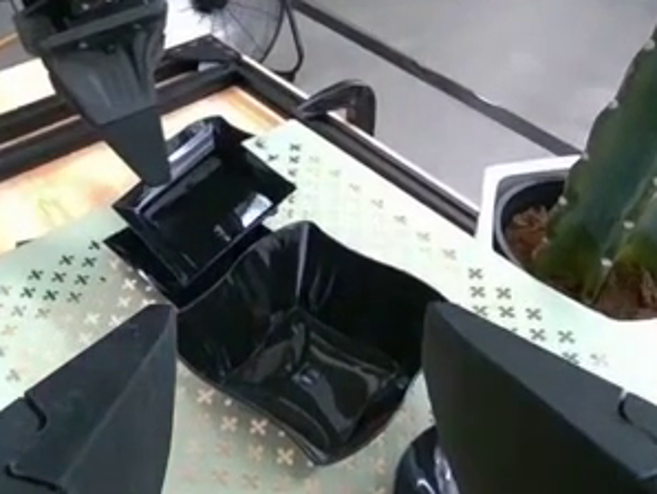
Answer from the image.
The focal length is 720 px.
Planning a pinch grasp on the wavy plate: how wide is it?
roughly 8.7 cm
